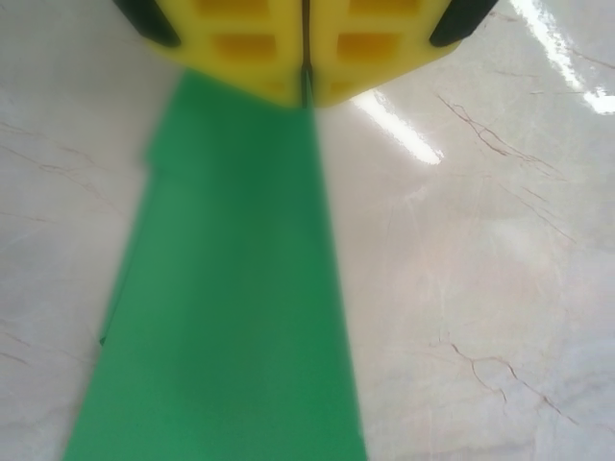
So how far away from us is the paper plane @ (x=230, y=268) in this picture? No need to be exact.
That's 10 centimeters.
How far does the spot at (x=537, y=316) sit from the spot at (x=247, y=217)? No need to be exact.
My estimate is 11 centimeters.
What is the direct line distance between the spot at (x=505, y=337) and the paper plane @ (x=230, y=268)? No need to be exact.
About 10 centimeters.
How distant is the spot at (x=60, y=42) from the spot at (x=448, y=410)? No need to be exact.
I get 16 centimeters.
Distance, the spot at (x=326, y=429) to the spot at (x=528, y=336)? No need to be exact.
Around 8 centimeters, point to point.
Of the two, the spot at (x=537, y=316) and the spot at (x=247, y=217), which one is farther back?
The spot at (x=537, y=316), by depth.
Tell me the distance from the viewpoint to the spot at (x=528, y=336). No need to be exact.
14 centimeters, roughly.
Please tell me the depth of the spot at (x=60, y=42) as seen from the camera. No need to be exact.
It's roughly 8 centimeters from the lens.
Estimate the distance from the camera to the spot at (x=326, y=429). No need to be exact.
Roughly 12 centimeters from the viewpoint.
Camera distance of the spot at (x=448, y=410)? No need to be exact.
13 centimeters.
